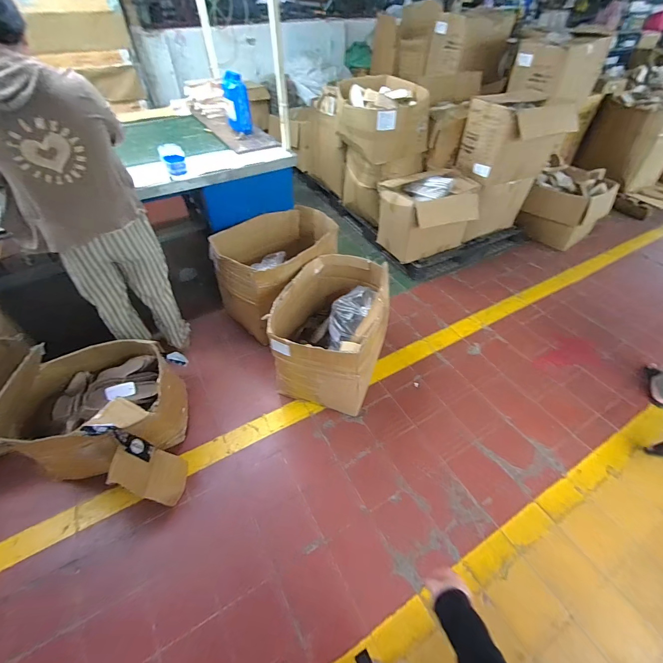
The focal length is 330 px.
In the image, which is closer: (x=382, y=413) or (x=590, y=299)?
(x=382, y=413)

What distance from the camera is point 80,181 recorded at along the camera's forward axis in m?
1.152

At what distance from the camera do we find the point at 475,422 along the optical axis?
5.281 feet

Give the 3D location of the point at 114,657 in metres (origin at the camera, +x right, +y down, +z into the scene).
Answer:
(-0.685, 1.029, 1.057)

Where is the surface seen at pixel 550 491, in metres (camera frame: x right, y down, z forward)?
(0.925, 0.676, 1.414)

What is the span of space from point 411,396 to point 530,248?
1.657m

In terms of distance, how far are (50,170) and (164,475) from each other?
45.39 inches

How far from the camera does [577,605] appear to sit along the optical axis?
3.783 ft

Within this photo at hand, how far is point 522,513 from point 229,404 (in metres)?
1.384

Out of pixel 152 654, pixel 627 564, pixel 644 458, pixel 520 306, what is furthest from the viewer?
pixel 520 306

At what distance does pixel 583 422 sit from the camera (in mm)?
1637

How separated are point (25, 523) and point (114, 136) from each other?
5.051ft

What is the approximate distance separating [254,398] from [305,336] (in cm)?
43.0

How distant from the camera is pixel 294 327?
5.795ft

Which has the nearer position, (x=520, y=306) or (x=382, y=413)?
(x=382, y=413)

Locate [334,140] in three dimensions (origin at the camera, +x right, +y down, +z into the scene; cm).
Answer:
(2.5, -146.5, 256.2)

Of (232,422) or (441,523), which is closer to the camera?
(441,523)

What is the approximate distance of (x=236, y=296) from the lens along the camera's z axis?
182.5cm

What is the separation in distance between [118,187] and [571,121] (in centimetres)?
250.5

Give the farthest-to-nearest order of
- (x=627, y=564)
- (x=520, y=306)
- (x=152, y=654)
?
(x=520, y=306), (x=627, y=564), (x=152, y=654)

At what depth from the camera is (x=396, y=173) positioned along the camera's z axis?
225.3cm

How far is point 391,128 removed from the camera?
198.9 cm

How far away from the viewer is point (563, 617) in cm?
113.6
